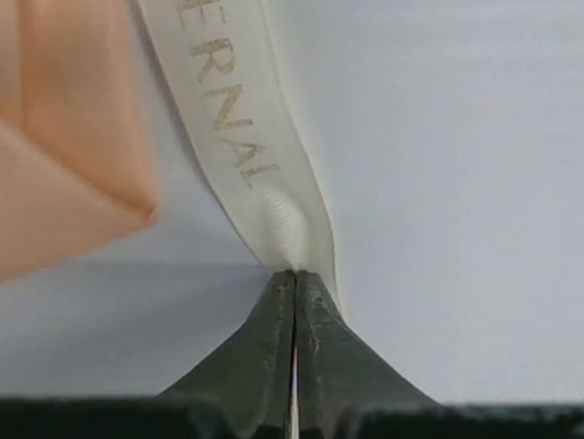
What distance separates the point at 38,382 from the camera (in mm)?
160

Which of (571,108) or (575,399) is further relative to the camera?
(575,399)

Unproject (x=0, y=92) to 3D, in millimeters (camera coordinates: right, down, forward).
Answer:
(-57, -25, 123)

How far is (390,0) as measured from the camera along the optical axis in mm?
120

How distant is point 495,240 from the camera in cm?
14.5

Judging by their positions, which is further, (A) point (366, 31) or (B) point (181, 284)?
(B) point (181, 284)

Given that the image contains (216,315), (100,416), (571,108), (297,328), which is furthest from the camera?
(216,315)

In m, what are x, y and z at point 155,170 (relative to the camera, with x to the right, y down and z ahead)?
(-0.029, -0.010, 0.132)

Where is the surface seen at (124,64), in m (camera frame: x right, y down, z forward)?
(-0.032, -0.030, 0.120)

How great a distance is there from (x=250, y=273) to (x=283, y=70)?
47mm

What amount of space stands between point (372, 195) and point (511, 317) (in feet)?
0.16

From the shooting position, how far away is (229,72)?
0.405 feet

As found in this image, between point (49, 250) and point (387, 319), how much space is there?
8.0 cm

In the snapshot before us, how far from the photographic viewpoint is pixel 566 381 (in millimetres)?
164

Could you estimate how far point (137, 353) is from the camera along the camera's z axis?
6.17 inches

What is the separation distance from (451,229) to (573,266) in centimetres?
3.2

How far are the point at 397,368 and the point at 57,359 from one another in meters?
0.08

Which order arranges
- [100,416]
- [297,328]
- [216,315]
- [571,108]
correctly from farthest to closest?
[216,315] > [571,108] > [297,328] > [100,416]

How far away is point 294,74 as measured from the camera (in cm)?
12.7

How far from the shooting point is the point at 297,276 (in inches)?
5.50

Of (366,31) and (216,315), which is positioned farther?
(216,315)

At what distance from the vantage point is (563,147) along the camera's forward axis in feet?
0.44

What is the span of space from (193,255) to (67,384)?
2.00 inches
